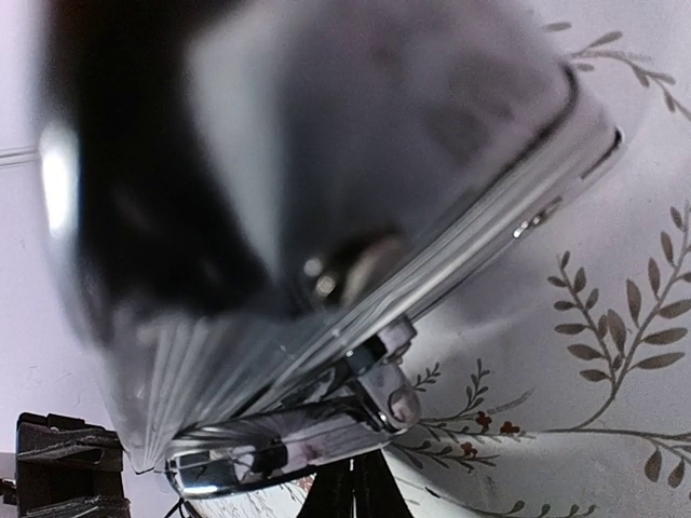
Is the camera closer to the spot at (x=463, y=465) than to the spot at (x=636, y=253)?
Nope.
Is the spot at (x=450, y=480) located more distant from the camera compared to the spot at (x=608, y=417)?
Yep.
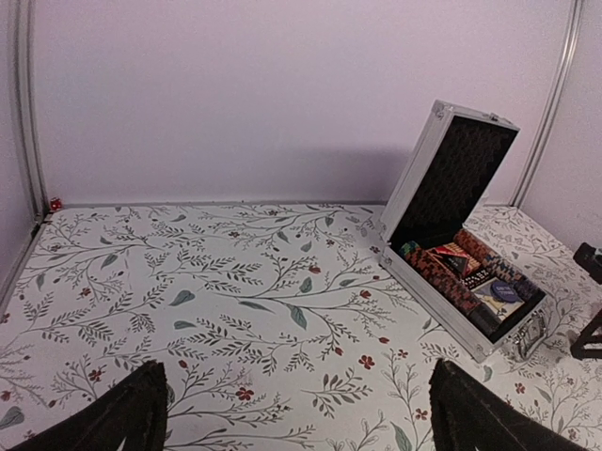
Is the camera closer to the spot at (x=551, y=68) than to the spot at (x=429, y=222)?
Nope.
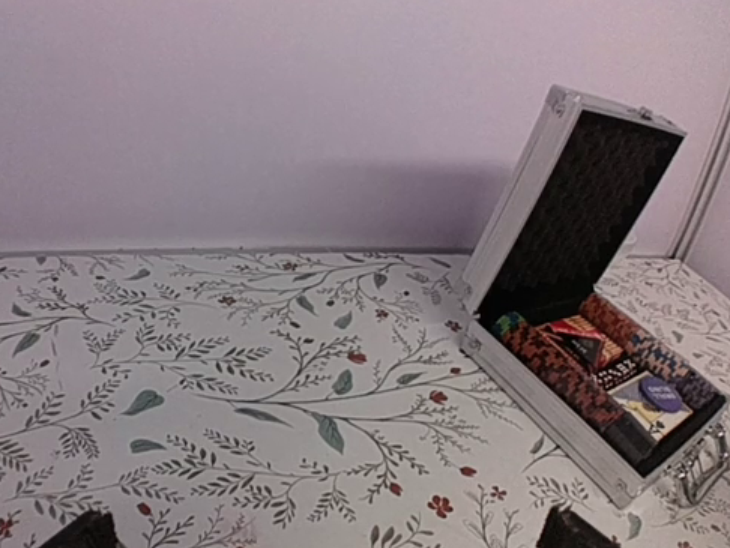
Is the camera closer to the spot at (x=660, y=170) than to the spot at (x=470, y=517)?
Nope.
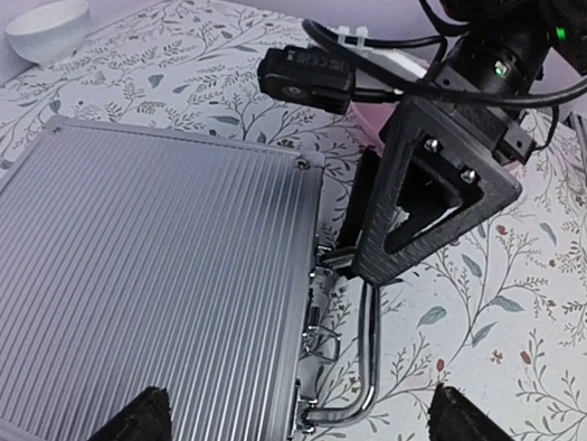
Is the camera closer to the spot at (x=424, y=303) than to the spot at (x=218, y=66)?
Yep.
